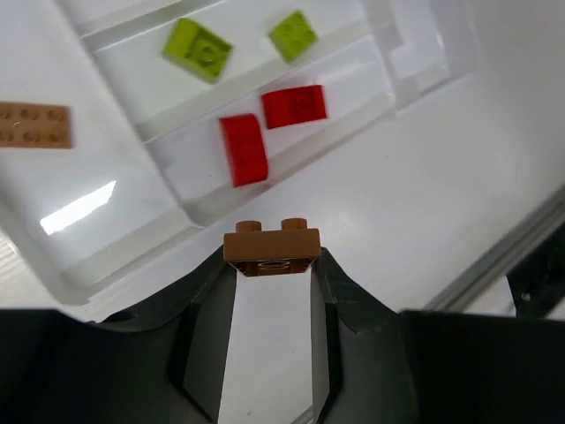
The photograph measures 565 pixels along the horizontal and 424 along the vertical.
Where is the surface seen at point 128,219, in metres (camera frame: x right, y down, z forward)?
(-0.129, 0.004, 0.288)

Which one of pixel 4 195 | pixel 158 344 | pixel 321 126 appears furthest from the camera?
pixel 321 126

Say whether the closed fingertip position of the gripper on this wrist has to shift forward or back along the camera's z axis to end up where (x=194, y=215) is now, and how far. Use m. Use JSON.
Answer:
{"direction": "forward", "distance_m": 0.159}

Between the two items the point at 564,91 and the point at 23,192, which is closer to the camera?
the point at 23,192

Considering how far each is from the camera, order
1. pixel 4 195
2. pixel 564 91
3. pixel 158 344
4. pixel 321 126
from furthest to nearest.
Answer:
pixel 564 91, pixel 321 126, pixel 4 195, pixel 158 344

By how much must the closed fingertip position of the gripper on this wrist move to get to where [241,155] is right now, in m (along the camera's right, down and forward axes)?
(-0.029, -0.068, 0.150)

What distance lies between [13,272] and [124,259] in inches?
3.05

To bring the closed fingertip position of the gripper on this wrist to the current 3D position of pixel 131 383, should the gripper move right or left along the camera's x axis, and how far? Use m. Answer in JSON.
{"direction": "left", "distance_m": 0.019}

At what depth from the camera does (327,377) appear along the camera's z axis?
0.07 metres

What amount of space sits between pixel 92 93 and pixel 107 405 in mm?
278

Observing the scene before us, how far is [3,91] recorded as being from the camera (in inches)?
9.68

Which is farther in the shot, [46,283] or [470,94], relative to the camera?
[470,94]

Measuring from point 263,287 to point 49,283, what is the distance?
0.18 metres

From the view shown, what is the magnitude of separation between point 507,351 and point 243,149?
0.28m

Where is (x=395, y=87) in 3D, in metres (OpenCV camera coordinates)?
(0.125, -0.140, 0.379)

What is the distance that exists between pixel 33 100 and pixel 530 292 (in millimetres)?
636

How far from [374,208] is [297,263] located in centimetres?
27.6

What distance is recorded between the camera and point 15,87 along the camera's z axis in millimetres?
248

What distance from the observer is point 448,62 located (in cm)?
40.7

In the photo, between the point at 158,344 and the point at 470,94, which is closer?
the point at 158,344

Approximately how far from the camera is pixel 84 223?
0.28m

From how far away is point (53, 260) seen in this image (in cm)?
27.0

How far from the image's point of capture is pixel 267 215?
0.34m

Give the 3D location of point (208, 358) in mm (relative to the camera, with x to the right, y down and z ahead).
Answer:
(-21, 40, 98)

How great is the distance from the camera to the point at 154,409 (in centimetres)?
6.6

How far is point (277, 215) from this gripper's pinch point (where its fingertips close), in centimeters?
19.4

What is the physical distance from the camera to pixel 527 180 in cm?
49.2
